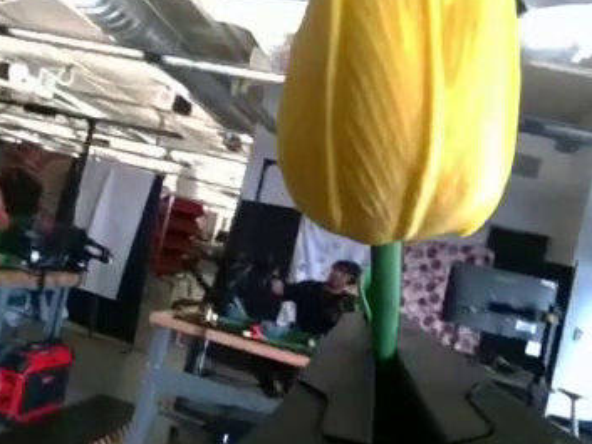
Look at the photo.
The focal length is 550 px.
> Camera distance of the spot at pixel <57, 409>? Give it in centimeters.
336.7
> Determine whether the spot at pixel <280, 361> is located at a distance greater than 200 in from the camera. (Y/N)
N
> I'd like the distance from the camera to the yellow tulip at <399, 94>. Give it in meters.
0.080
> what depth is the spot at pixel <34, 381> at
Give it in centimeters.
310.7
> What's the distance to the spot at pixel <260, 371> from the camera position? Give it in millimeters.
2866
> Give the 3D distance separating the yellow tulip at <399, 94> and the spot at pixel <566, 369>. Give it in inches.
178.4
